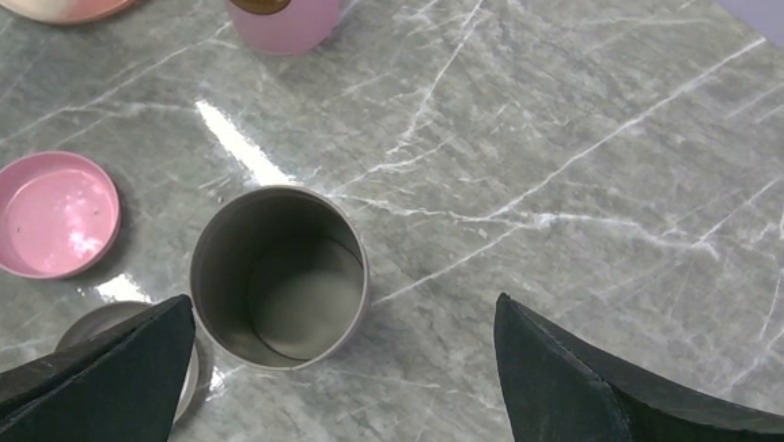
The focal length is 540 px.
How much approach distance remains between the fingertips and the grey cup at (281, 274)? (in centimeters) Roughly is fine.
19
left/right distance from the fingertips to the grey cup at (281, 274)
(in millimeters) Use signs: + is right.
-62
